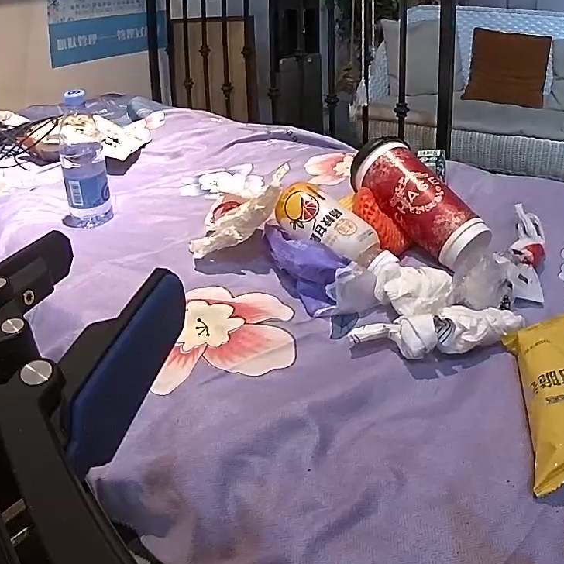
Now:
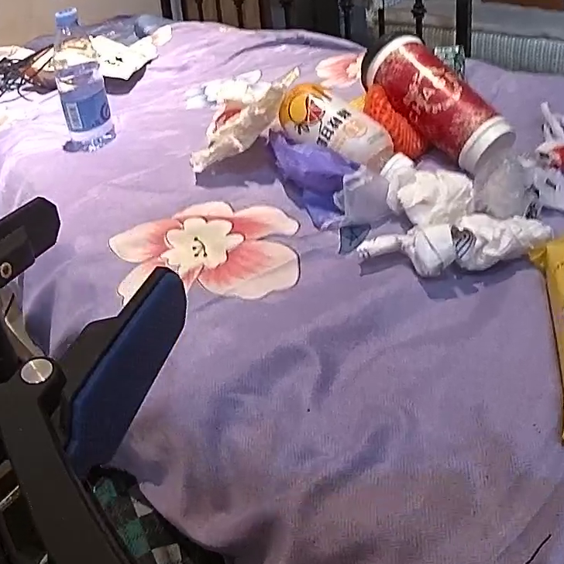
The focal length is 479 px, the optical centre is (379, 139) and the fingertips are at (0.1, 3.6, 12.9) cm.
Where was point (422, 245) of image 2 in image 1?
[407, 331]
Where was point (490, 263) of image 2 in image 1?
[467, 348]
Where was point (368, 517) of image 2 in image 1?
[364, 558]
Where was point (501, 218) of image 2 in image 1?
[478, 309]
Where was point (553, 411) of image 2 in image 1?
[524, 470]
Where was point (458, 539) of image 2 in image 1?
out of view
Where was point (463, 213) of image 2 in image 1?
[444, 305]
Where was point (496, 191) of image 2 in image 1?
[474, 286]
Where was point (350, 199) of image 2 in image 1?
[341, 290]
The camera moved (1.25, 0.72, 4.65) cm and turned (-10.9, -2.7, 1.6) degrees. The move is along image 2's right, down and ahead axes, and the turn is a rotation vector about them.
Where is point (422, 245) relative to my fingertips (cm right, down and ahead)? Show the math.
Match in image 1: (407, 331)
Lens distortion: too large to triangulate
Depth by eye ≈ 30.7 cm
Right of the camera = (x - centre x) × depth / focal length = (422 - 379) × 30.7 / 479 = 2.8 cm
Down from the camera = (y - centre y) × depth / focal length = (245 - 139) × 30.7 / 479 = 6.8 cm
From the fingertips = (right, down, depth) - fingertips = (2.8, 6.8, 30.7) - (0.1, 3.6, 12.9) = (2.7, 3.2, 17.8) cm
If I closed now, would that point be between the fingertips? no
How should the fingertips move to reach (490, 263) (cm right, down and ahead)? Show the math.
Match in image 1: (467, 348)
Lens distortion: too large to triangulate
Depth by eye ≈ 32.1 cm
Right of the camera ≈ 7.7 cm
Down from the camera ≈ 8.7 cm
From the fingertips = (right, down, depth) - fingertips = (7.7, 8.7, 32.1) - (0.1, 3.6, 12.9) = (7.6, 5.1, 19.2) cm
If I closed now, would that point be between the fingertips? no
